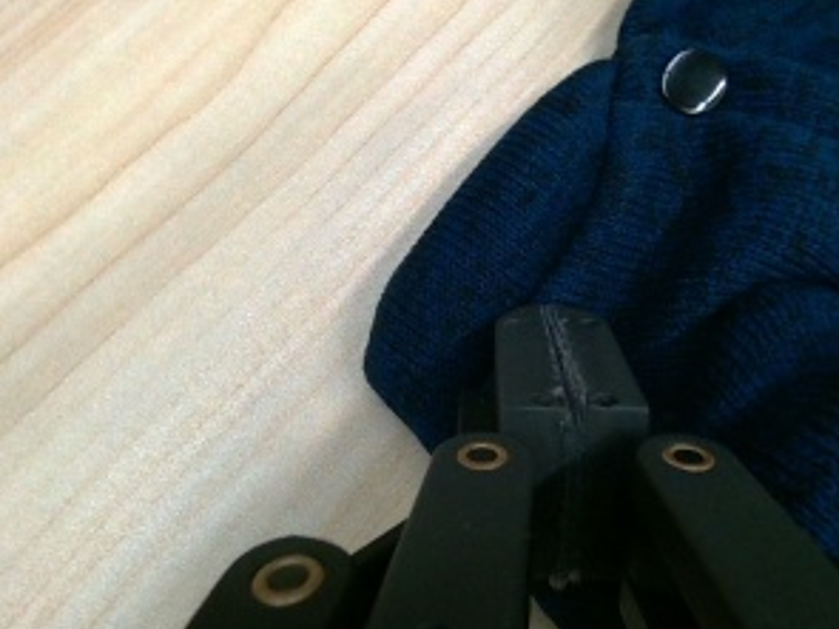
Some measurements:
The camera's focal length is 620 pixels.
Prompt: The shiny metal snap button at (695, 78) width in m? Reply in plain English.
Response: A grasp on the shiny metal snap button at (695, 78) requires a jaw opening of about 0.012 metres.

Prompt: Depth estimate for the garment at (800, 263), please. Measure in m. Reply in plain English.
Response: The estimated depth of the garment at (800, 263) from the camera is 0.103 metres.

